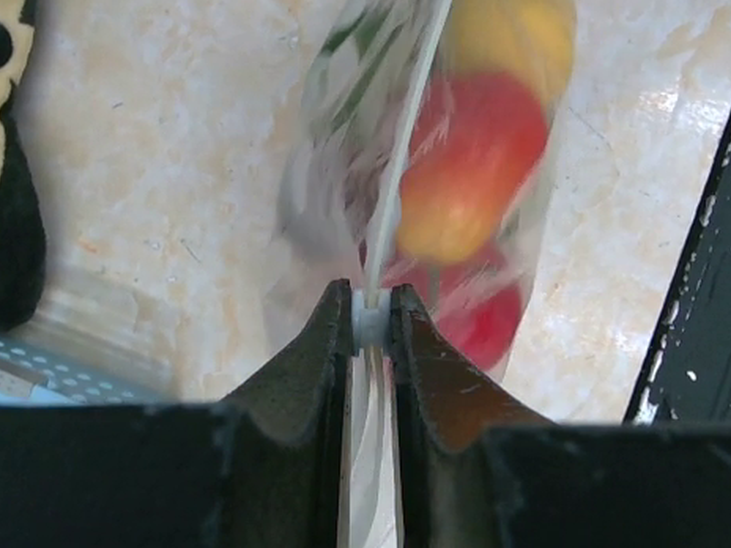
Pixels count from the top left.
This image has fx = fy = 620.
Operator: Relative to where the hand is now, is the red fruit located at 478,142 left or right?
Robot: Right.
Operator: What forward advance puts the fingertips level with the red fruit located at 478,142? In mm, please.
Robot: Roughly 82 mm.
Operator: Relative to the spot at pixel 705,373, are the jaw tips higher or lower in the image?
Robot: Higher.
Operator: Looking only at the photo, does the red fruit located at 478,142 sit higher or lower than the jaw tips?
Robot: Higher.
